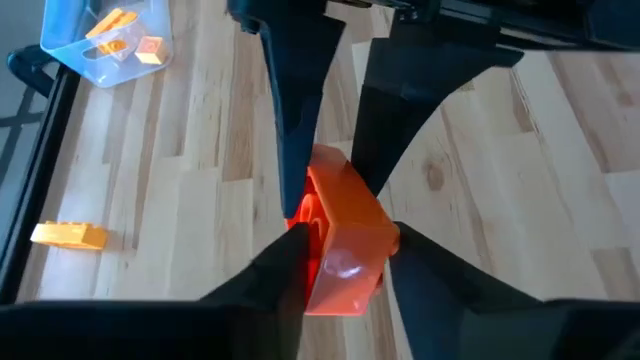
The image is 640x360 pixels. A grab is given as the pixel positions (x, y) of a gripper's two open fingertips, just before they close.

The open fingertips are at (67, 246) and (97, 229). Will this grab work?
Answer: No

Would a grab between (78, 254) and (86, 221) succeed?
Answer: Yes

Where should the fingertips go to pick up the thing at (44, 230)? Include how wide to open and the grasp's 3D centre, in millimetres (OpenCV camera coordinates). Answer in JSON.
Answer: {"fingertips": [[71, 256], [85, 219]], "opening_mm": 44, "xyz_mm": [-281, 63, 370]}

